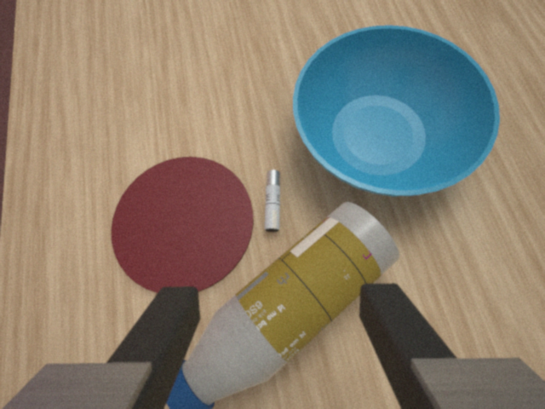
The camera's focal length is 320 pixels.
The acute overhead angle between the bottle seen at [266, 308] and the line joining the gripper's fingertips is 39 degrees.
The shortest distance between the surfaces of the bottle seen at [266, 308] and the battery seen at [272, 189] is 21 millimetres.
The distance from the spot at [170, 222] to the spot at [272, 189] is 76 millimetres.
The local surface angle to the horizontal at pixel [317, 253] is 21 degrees.
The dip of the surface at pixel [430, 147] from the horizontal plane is 37 degrees.
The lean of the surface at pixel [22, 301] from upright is 90 degrees.
